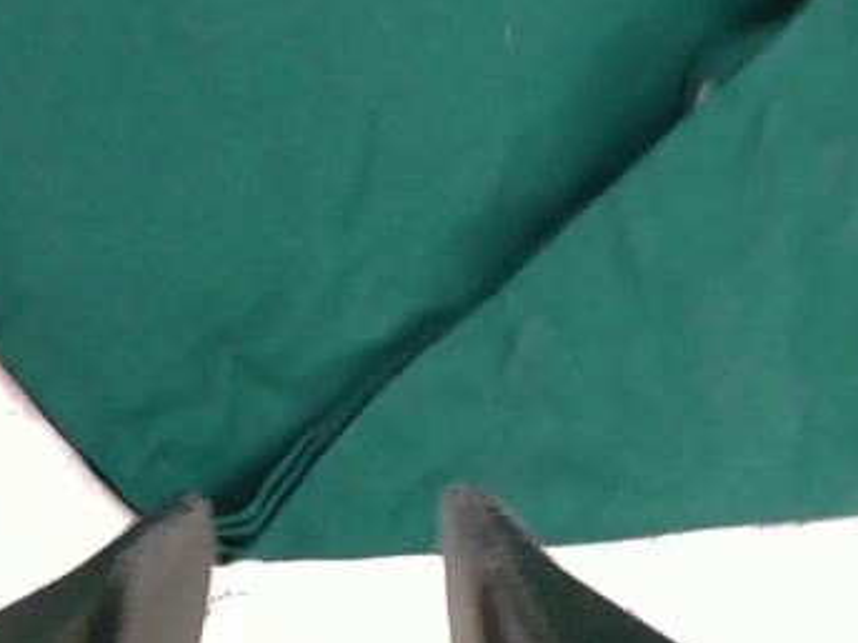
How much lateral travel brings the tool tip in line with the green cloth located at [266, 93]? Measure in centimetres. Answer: left: 1.7 cm
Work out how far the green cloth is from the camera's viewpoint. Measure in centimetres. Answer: 23.4 cm
